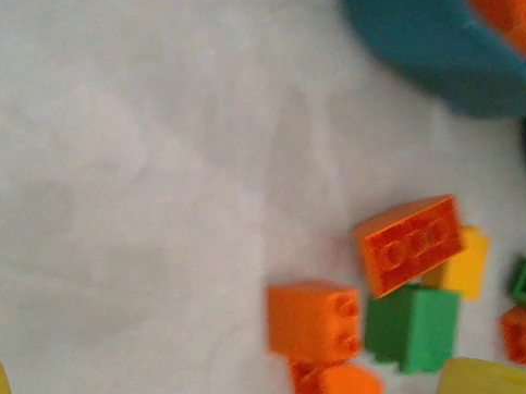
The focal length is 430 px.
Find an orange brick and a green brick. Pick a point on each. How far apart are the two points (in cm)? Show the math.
Orange brick: pixel (314, 315), depth ≈ 18.9 cm
Green brick: pixel (413, 322), depth ≈ 20.2 cm
Gap in the image plane ≈ 5.1 cm
Depth gap = 20.2 − 18.9 = 1.3 cm
Total distance = √(gap in the image plane² + depth gap²) = √(5.1² + 1.3²) = 5.3 cm
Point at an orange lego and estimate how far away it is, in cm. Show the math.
Location: (407, 241)
Edge pixels: (395, 207), (425, 272)
Span in the image = √((425 − 395)² + (272 − 207)²) = 72 px
Real span ≈ 3.7 cm
Distance = focal length × real span / span in the image = 430 × 3.7 / 72 = 22.1 cm
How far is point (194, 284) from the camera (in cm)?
19.1
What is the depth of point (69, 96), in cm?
16.9
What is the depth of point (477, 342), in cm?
26.7
